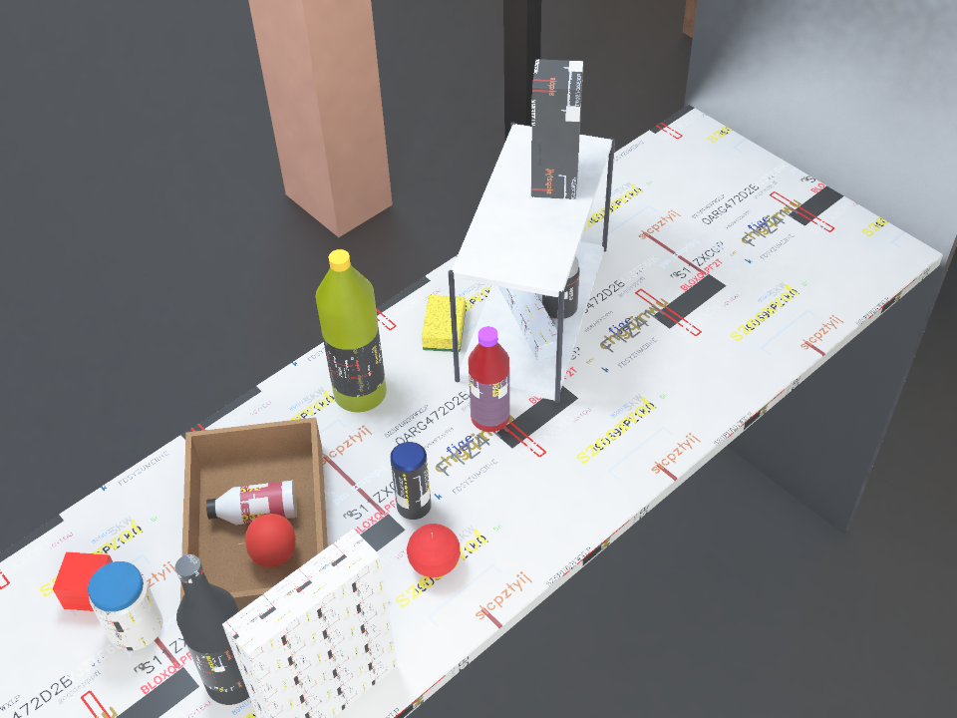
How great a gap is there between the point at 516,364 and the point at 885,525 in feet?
4.291

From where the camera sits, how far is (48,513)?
116.74 inches

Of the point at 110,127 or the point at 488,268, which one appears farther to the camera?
the point at 110,127

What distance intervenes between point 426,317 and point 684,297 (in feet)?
1.495

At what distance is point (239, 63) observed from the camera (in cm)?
414.7

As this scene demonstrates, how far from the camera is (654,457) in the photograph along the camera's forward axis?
1.905 m

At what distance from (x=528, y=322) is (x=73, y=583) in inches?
32.32

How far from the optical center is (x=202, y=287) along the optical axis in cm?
345.3

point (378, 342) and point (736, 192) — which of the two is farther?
point (736, 192)

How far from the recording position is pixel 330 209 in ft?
11.503

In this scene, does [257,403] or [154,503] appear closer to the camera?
[154,503]

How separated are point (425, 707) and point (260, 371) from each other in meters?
1.063

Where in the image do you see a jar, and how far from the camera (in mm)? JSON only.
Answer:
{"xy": [125, 605], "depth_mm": 1623}

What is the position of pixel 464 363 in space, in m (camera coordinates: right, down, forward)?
(-0.024, 0.007, 2.025)

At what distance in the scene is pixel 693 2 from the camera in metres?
4.078

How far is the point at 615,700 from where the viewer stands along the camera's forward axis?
2.613 meters

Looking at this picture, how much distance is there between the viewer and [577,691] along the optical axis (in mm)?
2629

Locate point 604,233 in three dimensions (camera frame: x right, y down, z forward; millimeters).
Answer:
(226, -224, 2171)
